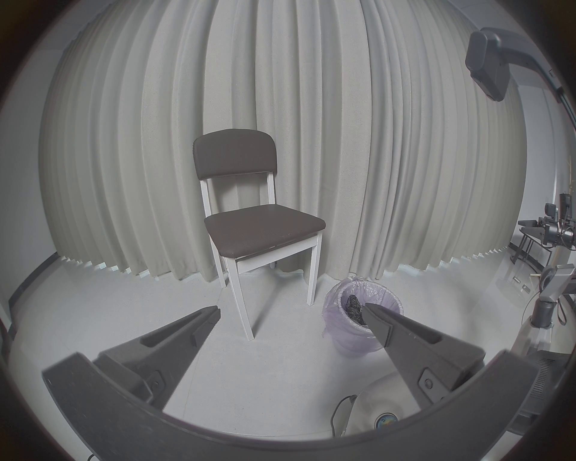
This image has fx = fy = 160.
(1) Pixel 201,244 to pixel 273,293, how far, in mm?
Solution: ~464 millimeters
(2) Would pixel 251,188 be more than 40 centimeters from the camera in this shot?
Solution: yep
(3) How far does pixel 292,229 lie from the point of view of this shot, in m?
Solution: ~0.483 meters
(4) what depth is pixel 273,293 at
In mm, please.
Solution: ~811 millimeters
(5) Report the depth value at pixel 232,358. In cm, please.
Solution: ~47.3 centimeters
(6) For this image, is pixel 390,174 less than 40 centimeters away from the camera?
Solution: nope
